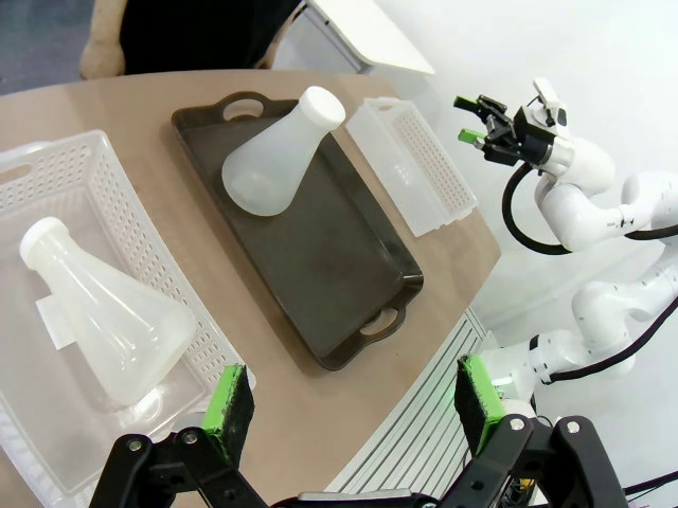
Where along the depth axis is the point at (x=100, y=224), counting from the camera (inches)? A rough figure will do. 14 in
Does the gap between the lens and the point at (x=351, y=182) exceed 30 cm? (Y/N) Y
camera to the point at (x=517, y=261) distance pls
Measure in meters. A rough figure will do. 1.57 m
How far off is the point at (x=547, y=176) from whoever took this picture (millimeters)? 637 mm
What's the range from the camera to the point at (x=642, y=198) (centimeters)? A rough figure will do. 53 cm
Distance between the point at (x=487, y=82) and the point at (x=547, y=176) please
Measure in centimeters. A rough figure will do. 98 cm
